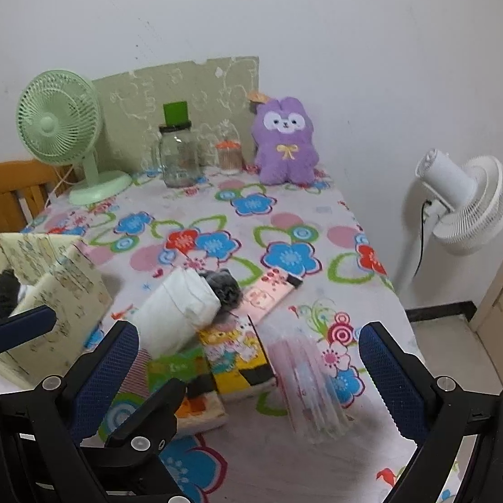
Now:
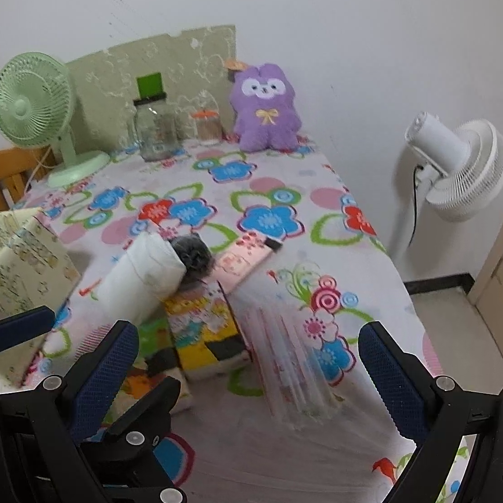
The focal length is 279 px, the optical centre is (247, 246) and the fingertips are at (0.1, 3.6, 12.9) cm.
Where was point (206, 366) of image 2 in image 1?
[240, 390]
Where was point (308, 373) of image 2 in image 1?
[326, 397]
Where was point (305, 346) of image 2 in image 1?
[322, 373]
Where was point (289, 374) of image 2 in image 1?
[310, 397]
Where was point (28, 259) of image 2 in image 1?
[68, 286]
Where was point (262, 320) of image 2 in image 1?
[286, 350]
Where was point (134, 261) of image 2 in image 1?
[172, 294]
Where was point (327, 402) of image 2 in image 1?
[341, 422]
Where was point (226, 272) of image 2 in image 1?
[253, 307]
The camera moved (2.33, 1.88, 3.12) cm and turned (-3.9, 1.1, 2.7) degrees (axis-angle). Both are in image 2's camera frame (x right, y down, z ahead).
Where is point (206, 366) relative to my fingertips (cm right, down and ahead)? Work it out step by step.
Same point in image 1: (240, 390)
Lens distortion: too large to triangulate
Estimated depth ~ 17.6 cm
Right of the camera ~ -2.8 cm
Down from the camera ~ 8.2 cm
From the fingertips = (right, down, depth) - fingertips = (-2.8, 8.2, 17.6) - (0.1, 3.6, 12.9) = (-2.9, 4.6, 4.7) cm
Between the fingers? no
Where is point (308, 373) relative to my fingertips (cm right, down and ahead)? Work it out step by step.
Same point in image 1: (326, 397)
Lens distortion: too large to triangulate
Estimated depth ~ 17.0 cm
Right of the camera ~ 4.0 cm
Down from the camera ~ 8.6 cm
From the fingertips = (right, down, depth) - fingertips = (4.0, 8.6, 17.0) - (0.1, 3.6, 12.9) = (3.9, 5.0, 4.1) cm
Between the fingers? no
